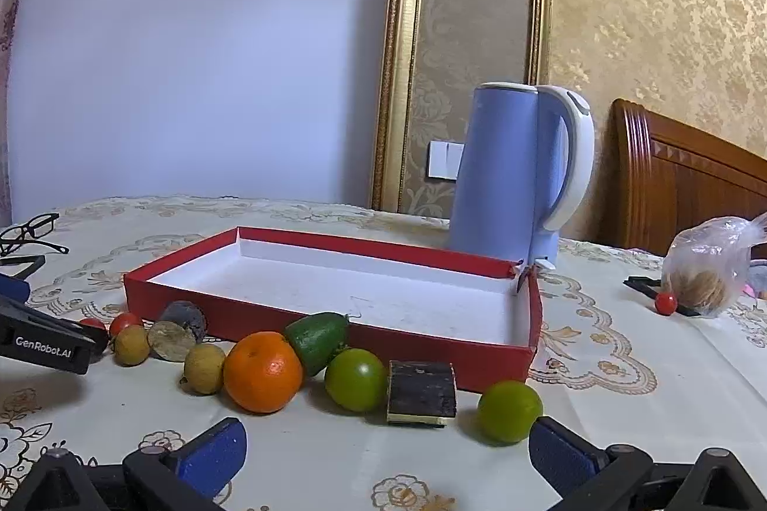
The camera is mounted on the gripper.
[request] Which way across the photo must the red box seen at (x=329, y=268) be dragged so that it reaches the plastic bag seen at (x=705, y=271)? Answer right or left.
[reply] right
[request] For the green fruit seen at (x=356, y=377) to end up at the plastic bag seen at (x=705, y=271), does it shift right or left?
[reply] right
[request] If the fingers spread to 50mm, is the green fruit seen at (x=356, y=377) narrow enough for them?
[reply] yes
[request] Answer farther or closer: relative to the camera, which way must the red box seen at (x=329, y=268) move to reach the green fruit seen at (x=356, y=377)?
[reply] closer
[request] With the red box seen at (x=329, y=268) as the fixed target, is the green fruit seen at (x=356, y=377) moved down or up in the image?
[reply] up
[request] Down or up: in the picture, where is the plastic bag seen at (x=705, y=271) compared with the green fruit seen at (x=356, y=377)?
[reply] up
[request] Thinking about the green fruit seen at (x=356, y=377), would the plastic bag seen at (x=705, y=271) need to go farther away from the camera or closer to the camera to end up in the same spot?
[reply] closer
